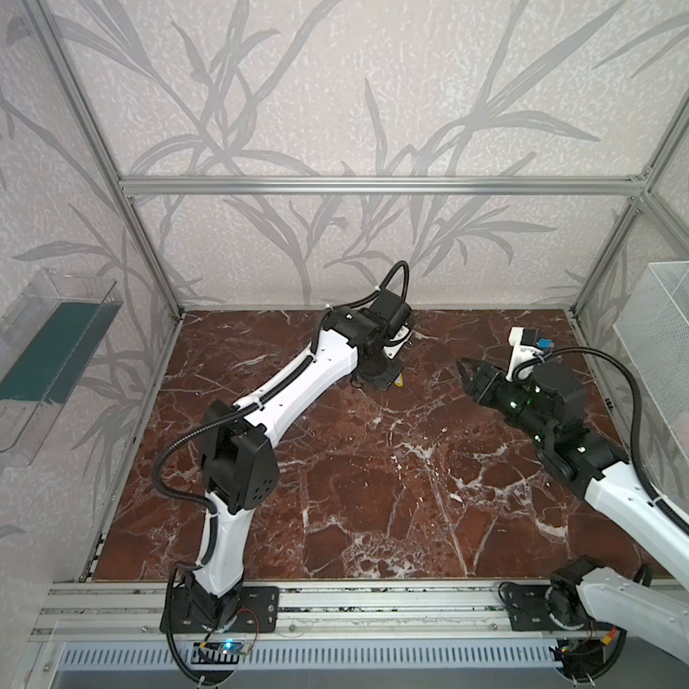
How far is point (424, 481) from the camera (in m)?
0.91
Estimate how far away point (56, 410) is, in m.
0.64
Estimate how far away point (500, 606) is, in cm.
76.6
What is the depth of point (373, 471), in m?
0.93
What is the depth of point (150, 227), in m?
1.05
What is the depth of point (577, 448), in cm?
56.8
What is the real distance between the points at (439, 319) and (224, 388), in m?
0.62
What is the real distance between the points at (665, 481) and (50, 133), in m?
1.45
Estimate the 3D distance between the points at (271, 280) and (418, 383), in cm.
50.6
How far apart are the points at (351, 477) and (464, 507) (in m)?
0.24
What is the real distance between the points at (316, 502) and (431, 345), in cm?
52.0
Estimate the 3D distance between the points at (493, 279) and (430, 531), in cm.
71.4
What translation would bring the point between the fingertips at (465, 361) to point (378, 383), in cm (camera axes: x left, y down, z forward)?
15.9, 4.1, 0.2
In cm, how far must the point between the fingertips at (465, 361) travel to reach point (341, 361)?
28.6
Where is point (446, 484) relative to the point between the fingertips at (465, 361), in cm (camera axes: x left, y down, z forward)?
0.7, 27.0, 14.0
